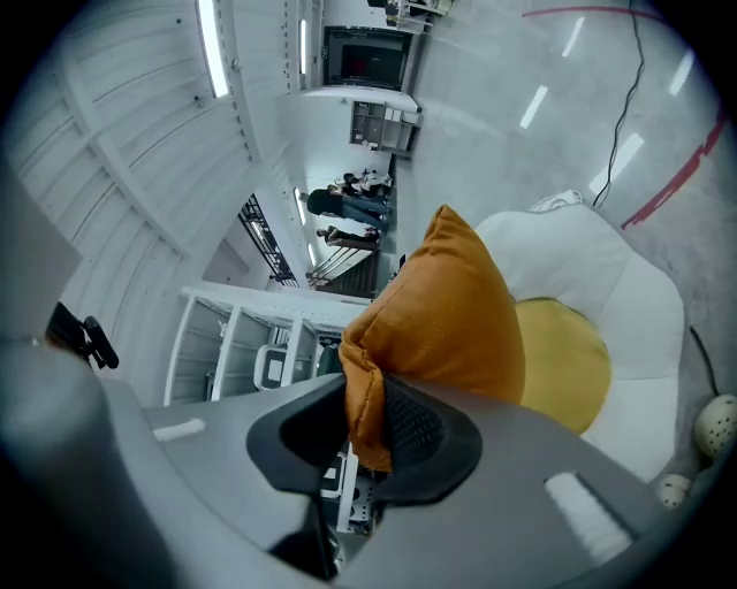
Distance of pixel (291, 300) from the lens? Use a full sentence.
From where the picture was taken, pixel (291, 300) is about 1.444 meters away.
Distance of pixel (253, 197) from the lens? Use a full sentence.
From where the picture was taken, pixel (253, 197) is about 3.249 meters away.
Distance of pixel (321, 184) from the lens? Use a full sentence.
From where the picture was taken, pixel (321, 184) is about 3.991 meters away.
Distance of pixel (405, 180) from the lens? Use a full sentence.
From where the picture was taken, pixel (405, 180) is about 2.683 meters away.
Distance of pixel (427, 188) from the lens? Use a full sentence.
From where the picture was taken, pixel (427, 188) is about 1.947 meters away.
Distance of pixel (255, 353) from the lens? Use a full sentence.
From where the picture was taken, pixel (255, 353) is about 1.188 meters away.
